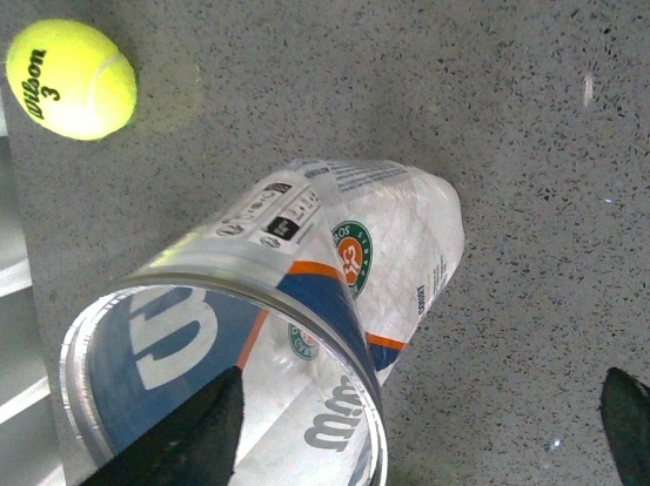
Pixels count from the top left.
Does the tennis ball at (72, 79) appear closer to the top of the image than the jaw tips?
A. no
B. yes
B. yes
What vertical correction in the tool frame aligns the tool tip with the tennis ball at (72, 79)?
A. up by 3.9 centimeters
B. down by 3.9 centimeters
A. up by 3.9 centimeters
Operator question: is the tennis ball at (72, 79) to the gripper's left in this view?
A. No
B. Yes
B. Yes
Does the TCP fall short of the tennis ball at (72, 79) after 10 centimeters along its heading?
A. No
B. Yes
B. Yes
